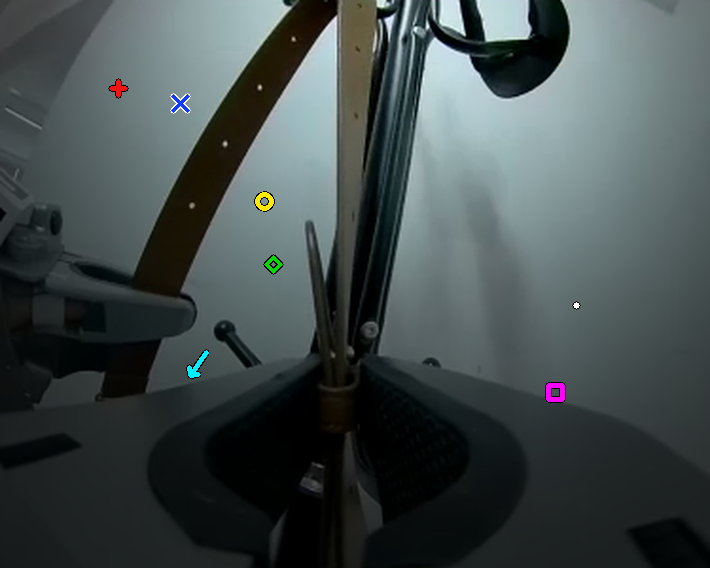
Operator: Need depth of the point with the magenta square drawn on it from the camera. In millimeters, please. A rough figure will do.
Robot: 443
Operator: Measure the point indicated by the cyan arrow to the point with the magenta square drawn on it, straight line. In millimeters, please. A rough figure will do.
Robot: 661
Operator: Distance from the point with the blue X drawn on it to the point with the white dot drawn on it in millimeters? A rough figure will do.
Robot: 971
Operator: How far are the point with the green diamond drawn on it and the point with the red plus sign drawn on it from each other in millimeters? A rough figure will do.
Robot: 824
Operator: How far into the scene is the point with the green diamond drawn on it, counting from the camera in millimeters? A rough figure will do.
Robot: 506
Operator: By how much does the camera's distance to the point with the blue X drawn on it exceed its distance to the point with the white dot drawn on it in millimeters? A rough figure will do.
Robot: 110
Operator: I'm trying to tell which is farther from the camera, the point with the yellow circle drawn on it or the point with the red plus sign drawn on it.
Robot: point with the red plus sign drawn on it
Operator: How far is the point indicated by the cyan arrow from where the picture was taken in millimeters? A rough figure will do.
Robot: 522
